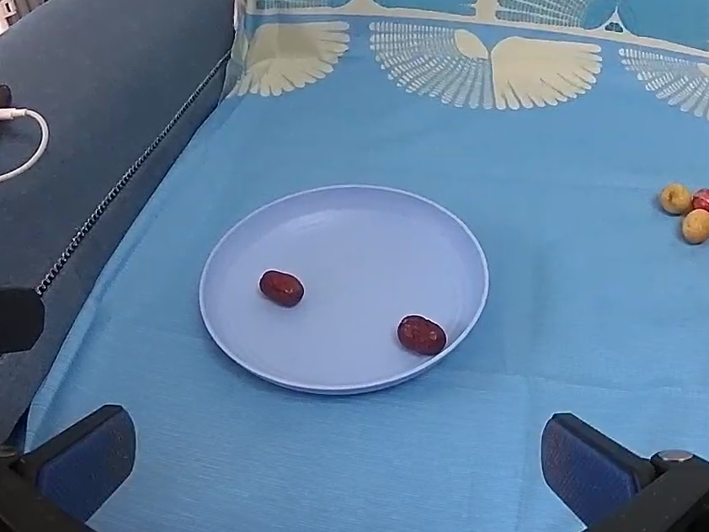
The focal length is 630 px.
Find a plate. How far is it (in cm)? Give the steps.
Location: (375, 255)
Endpoints: (199, 289), (487, 289)
Span in pixels = 487 - 199 = 288 px
Real span ≈ 19.9 cm
Distance = focal length · real span / span in pixels = 630 · 19.9 / 288 = 43.5 cm
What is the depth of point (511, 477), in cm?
33.2
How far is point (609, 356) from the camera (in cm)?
38.6
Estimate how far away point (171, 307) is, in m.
0.448
